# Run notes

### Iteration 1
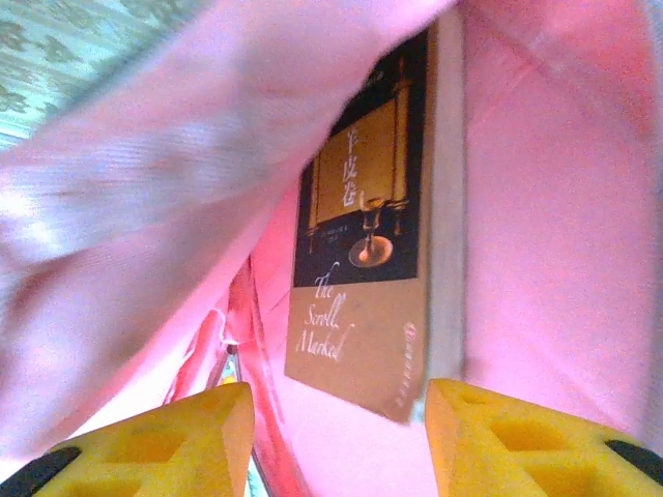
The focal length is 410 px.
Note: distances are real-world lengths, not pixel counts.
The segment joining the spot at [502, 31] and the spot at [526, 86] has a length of 3.1 centimeters.
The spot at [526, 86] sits 15.2 centimeters from the camera.
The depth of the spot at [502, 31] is 16.5 centimeters.

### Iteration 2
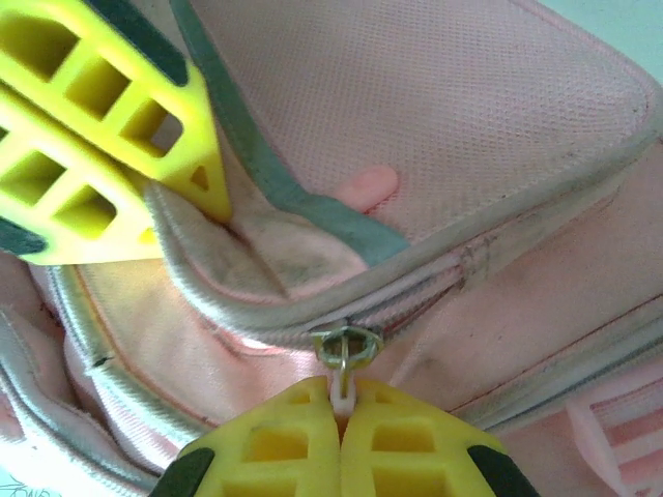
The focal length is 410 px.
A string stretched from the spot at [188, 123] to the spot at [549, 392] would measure 11.0 centimeters.
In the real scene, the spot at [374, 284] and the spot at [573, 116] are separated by 7.3 centimeters, point to point.
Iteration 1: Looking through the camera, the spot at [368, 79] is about 20.4 centimeters away.
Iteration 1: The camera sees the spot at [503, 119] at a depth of 15.6 centimeters.

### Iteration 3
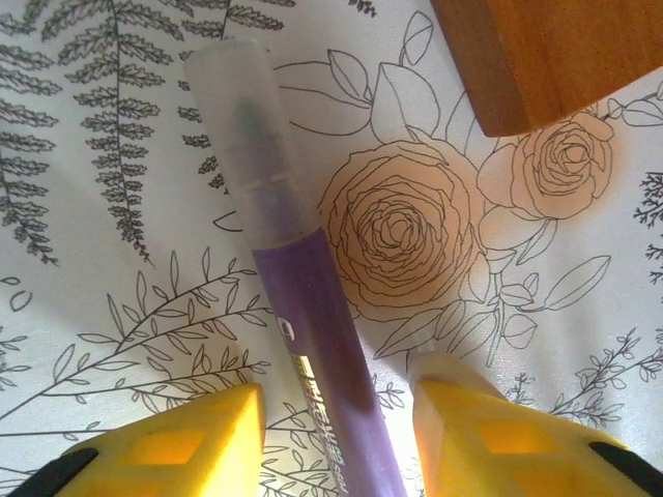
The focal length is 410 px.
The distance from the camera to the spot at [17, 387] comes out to 8.4 centimeters.
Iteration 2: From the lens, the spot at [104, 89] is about 8.1 centimeters away.
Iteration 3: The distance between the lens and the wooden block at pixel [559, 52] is 7.2 centimeters.
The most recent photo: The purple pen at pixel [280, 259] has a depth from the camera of 7.6 centimeters.
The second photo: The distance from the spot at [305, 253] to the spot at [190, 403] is 4.7 centimeters.
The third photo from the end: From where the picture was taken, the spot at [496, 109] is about 16.0 centimeters away.
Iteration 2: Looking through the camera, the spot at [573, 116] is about 10.4 centimeters away.
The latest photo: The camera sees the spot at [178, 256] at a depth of 8.4 centimeters.
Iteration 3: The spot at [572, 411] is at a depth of 10.9 centimeters.
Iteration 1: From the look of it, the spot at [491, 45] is 16.7 centimeters from the camera.
